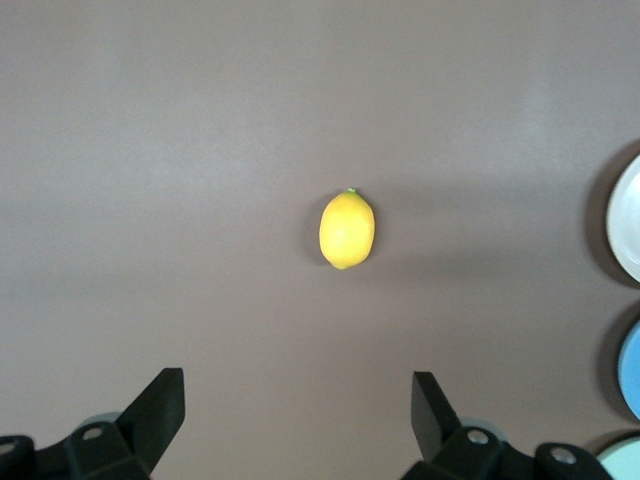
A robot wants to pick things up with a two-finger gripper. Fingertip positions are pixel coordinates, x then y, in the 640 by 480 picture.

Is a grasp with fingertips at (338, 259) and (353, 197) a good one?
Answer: No

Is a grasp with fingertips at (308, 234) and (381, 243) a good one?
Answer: Yes

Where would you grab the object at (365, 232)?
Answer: [[311, 228], [381, 228]]

